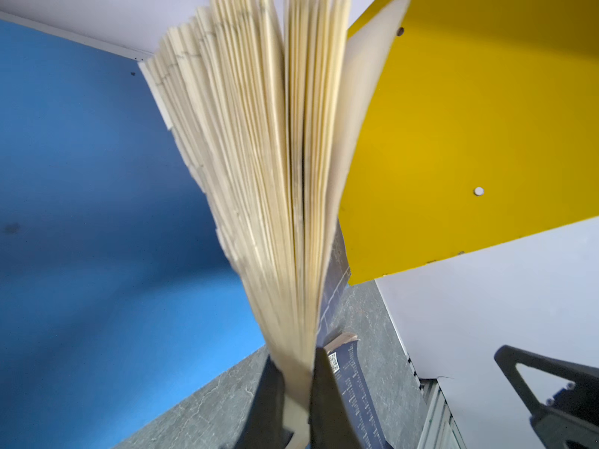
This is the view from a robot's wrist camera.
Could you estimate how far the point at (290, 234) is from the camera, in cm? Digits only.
7.2
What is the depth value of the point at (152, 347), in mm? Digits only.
124
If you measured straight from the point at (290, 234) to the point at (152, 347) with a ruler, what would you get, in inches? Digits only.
4.1
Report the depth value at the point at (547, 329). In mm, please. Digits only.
483
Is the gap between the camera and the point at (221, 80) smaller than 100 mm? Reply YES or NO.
YES.
